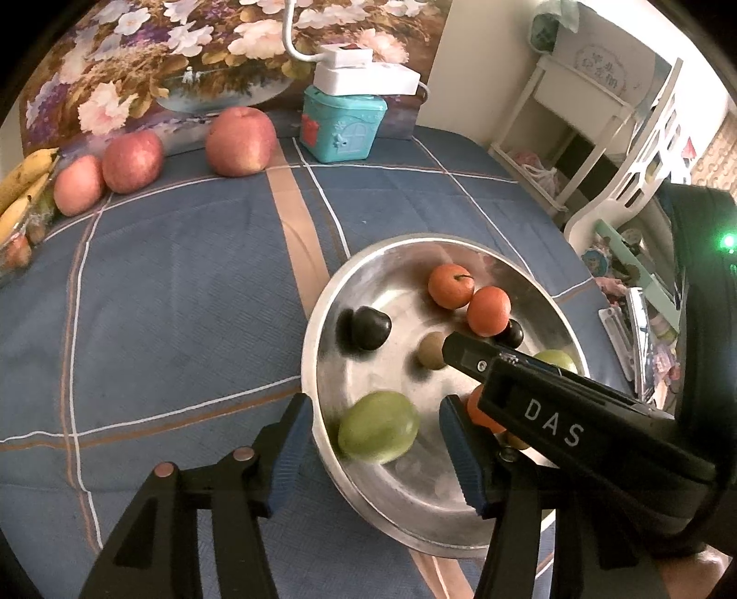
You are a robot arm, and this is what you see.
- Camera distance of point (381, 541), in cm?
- Somewhere near 12.7 centimeters.
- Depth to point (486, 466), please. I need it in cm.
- It's roughly 6.9 centimeters from the lens.
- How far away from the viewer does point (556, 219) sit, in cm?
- 42.8 centimeters.
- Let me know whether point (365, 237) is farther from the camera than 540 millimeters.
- no
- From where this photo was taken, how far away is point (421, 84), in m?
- The camera is 0.264 meters from point (421, 84).
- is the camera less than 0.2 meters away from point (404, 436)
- yes
